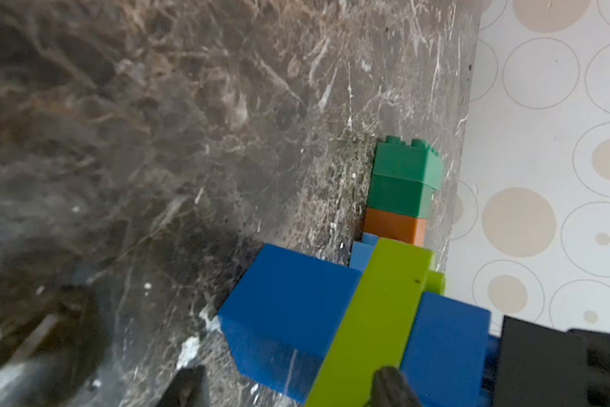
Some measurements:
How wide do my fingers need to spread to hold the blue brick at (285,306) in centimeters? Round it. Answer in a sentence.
The real-world width of the blue brick at (285,306) is close to 4 centimetres.

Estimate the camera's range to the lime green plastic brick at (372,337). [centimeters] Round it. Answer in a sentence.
From the viewpoint of this photo, the lime green plastic brick at (372,337) is 12 centimetres away.

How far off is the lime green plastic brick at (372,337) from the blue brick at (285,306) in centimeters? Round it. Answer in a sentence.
The segment joining the blue brick at (285,306) and the lime green plastic brick at (372,337) has a length of 3 centimetres.

